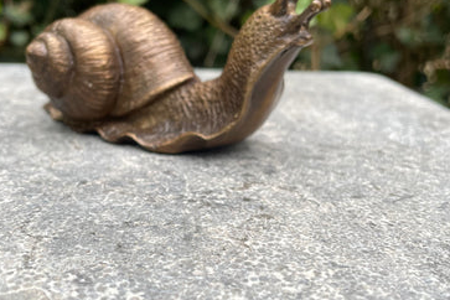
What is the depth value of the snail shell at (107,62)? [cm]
42.3 cm
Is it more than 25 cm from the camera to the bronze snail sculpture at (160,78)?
Yes
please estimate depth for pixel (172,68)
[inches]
16.8 in
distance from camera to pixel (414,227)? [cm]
35.4 cm
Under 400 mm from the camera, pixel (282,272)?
Yes
